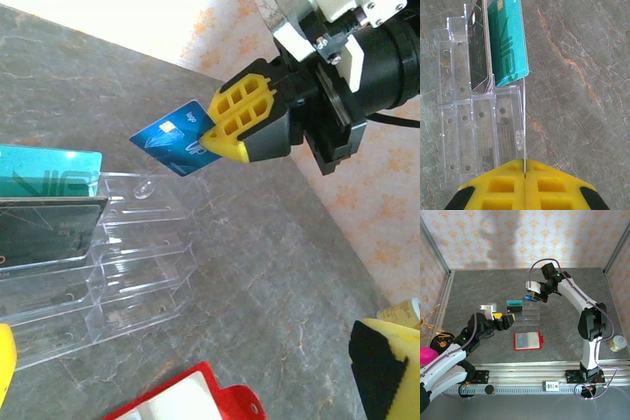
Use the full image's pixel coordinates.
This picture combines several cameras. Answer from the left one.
[request] Is the point at 89,408 further away from the camera than the teal-green card at 26,167?
[reply] Yes
[request] Can you see whether the point at 134,76 or the black card at 35,237 is farther from the camera? Use a full sentence.
[reply] In this photo, of the point at 134,76 and the black card at 35,237, the more distant one is the point at 134,76.
[request] Next: the bright blue plastic credit card at 176,141 or the point at 221,17, which is closer to the camera? Use a full sentence.
[reply] When the bright blue plastic credit card at 176,141 and the point at 221,17 are compared by distance to the camera, the closer is the bright blue plastic credit card at 176,141.
[request] Which is at a greater distance from the camera, the point at 247,225 or the point at 271,94? Use a full sentence.
[reply] In this photo, of the point at 247,225 and the point at 271,94, the more distant one is the point at 247,225.
[request] Is the point at 56,80 more than 800 millimetres from where the picture was taken?
[reply] No
[request] how far away is the point at 257,103 from the camera in this shot
Roughly is fine. Use a full sentence.
[reply] Seen from the camera, the point at 257,103 lies at a depth of 238 millimetres.
